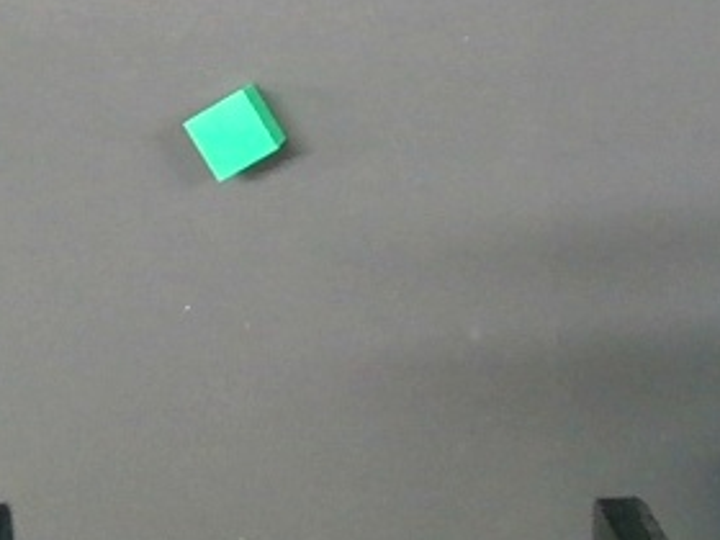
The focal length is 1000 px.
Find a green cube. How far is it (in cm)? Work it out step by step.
Location: (235, 135)
Edge pixels: (202, 153), (271, 112)
Apparent size = sqrt((271 - 202)**2 + (153 - 112)**2) = 80 px
True size ~ 4.0 cm
Distance from the camera = focal length * true size / apparent size = 1000 * 4.0 / 80 = 50.0 cm
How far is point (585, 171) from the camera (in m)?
0.529
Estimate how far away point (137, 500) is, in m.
0.575
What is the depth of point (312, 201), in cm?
53.9
